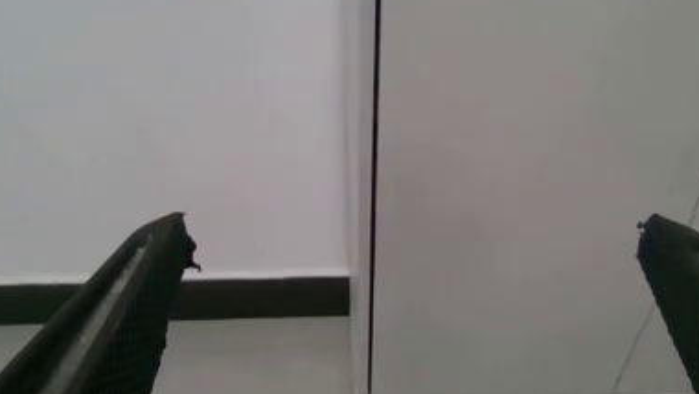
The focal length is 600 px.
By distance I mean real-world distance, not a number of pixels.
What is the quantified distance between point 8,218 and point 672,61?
0.776m

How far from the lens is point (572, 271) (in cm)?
51.7

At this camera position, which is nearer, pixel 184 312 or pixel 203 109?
pixel 203 109

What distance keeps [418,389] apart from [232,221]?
0.354 m

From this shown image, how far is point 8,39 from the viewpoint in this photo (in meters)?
0.675

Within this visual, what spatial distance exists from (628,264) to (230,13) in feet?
1.562

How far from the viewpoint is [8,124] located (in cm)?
72.4

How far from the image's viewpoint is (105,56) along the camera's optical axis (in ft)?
2.259

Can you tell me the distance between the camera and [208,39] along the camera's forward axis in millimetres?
685

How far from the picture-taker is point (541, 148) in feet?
1.458

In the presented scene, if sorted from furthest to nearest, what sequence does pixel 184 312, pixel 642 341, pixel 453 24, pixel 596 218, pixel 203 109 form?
pixel 184 312 > pixel 203 109 > pixel 642 341 > pixel 596 218 > pixel 453 24

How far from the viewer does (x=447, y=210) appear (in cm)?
47.1

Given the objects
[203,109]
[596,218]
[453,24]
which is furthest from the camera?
[203,109]

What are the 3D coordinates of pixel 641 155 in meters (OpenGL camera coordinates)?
(0.221, 0.031, -0.453)

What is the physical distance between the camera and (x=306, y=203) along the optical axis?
2.636ft

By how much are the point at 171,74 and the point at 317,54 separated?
166 millimetres

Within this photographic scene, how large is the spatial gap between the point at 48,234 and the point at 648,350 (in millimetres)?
748

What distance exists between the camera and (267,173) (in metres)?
0.776

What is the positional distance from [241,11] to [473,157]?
1.148 feet

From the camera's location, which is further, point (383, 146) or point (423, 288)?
point (423, 288)

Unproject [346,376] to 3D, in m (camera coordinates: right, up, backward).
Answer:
(-0.006, -0.248, -0.813)

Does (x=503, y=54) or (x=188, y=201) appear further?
(x=188, y=201)

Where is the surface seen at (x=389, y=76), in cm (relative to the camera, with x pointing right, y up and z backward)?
(2.5, 7.8, -40.5)
